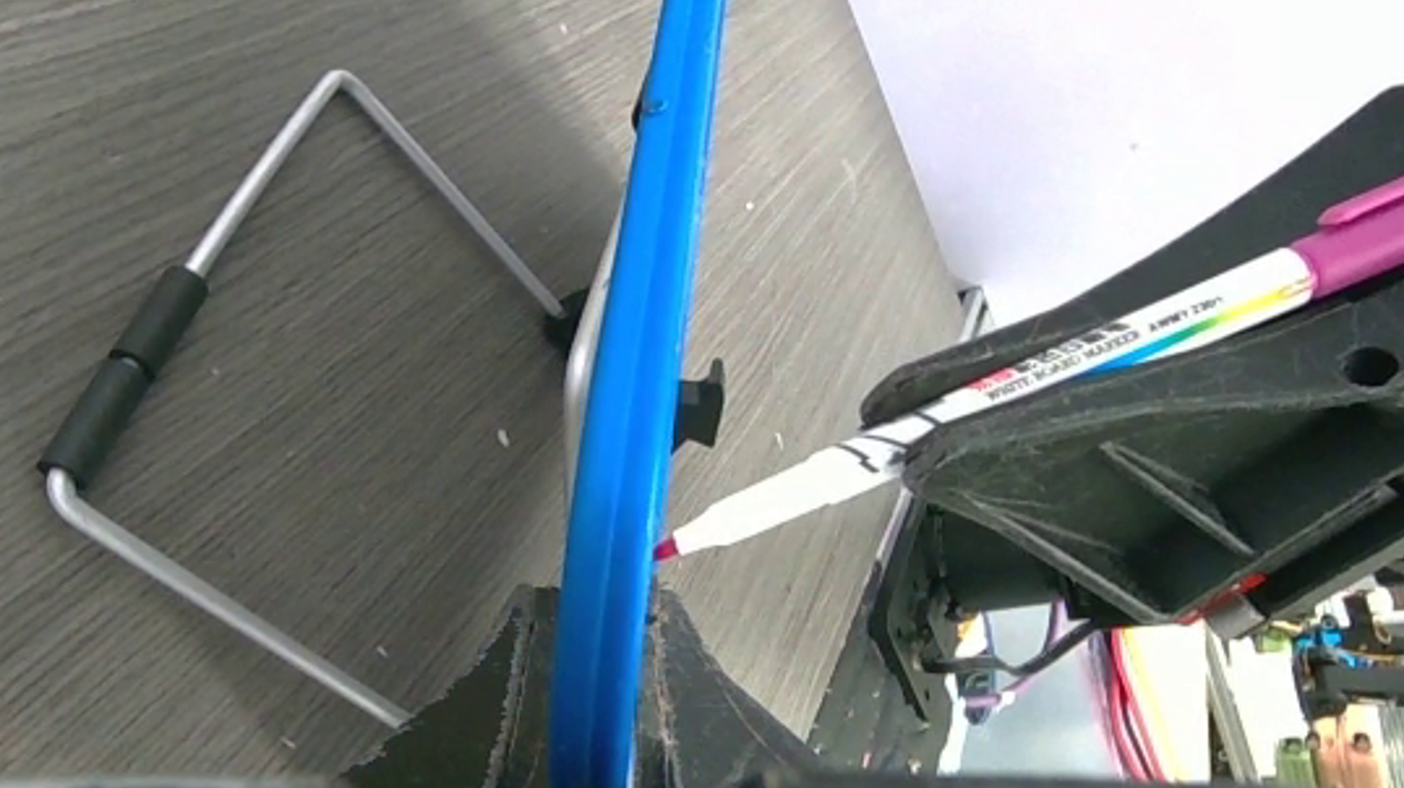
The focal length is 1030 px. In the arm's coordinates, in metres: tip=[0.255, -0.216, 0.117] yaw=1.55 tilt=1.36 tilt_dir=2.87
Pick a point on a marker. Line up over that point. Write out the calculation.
Marker: at (1379, 230)
Going straight down, the gripper lands at: (193, 687)
Offset right in the image ~ 0.089 m
Offset up in the image ~ 0.068 m
Image right, in the arm's axes = (cos(yaw), sin(yaw)) = (cos(1.55), sin(1.55)) = (0.021, 1.000)
Image up, in the arm's axes = (-sin(yaw), cos(yaw)) = (-1.000, 0.021)
Move = offset right * image right + offset up * image up = 0.089 * (0.021, 1.000) + 0.068 * (-1.000, 0.021) = (-0.066, 0.090) m
New position = tip + move = (0.255, -0.216) + (-0.066, 0.090) = (0.189, -0.126) m
Distance to move = sqrt((-0.066)**2 + 0.090**2) = 0.112 m
Already lined up (within 0.02 m)? 0.112 >= 0.02, so no
